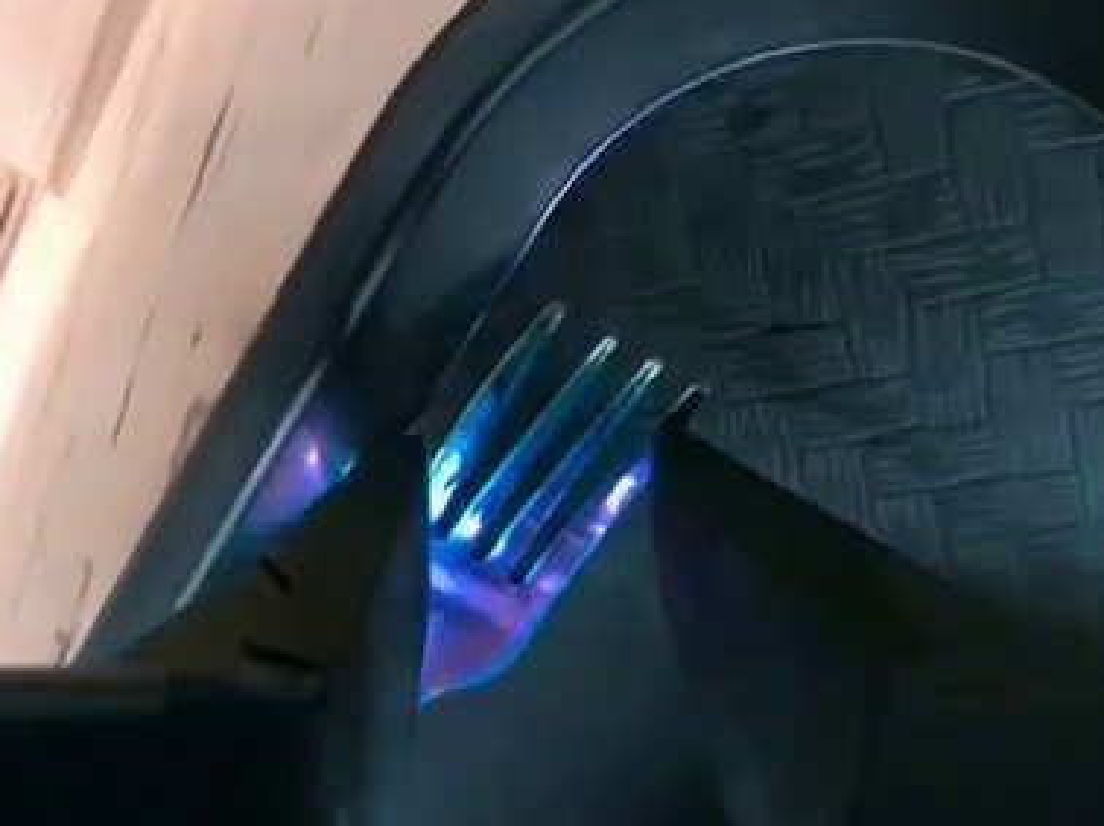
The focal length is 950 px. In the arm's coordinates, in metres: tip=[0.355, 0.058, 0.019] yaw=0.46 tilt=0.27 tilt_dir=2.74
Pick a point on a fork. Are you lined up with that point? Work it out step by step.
Fork: at (515, 483)
Where the gripper would land: (566, 421)
Offset right in the picture ≈ -0.007 m
Offset up in the picture ≈ -0.009 m
Picture right, in the arm's axes = (cos(yaw), sin(yaw)) = (cos(0.46), sin(0.46)) = (0.896, 0.444)
Picture up, in the arm's axes = (-sin(yaw), cos(yaw)) = (-0.444, 0.896)
Move = offset right * picture right + offset up * picture up = -0.007 * (0.896, 0.444) + (-0.009) * (-0.444, 0.896) = (-0.002, -0.011) m
Goal = tip + move = (0.355, 0.058) + (-0.002, -0.011) = (0.353, 0.047) m
Length of the move = sqrt((-0.002)^2 + (-0.011)^2) = 0.011 m
Lined up (within 0.02 m)? 0.011 < 0.02, so yes
